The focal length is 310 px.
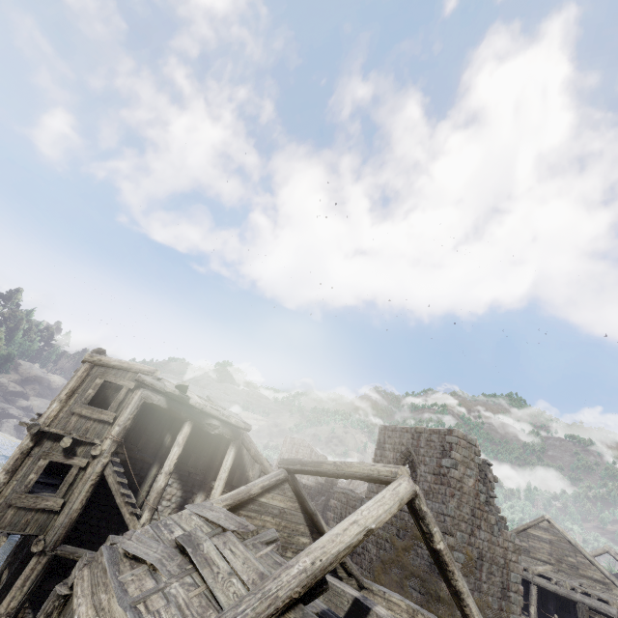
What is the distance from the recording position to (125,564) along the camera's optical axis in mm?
5949

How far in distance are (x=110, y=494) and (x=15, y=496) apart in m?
3.56

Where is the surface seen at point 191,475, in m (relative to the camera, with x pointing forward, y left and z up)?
(13.80, 5.24, -7.44)

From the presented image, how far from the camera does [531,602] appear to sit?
773 inches

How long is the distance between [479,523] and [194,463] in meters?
14.4

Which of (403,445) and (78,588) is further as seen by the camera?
(403,445)

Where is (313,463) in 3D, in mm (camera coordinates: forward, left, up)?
(9328, -131, -4649)

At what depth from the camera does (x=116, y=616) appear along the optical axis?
183 inches

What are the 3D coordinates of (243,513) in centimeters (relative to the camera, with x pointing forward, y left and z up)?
(897, 189, -593)

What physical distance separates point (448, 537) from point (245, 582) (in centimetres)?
1346

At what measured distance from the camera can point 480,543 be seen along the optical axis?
15188 millimetres

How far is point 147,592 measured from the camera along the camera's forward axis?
497 centimetres

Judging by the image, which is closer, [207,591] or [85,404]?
[207,591]

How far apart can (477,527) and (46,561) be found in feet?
58.0

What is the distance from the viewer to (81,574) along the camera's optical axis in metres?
6.22

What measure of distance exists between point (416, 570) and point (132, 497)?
518 inches

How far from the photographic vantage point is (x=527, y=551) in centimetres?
2316

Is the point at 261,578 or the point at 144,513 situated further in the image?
the point at 144,513

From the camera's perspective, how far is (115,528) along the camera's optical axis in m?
12.2

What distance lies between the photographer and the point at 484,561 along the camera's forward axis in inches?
590

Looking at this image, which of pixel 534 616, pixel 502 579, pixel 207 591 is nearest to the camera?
pixel 207 591

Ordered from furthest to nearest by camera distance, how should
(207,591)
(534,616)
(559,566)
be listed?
(559,566) > (534,616) > (207,591)

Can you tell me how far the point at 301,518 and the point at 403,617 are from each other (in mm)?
4123
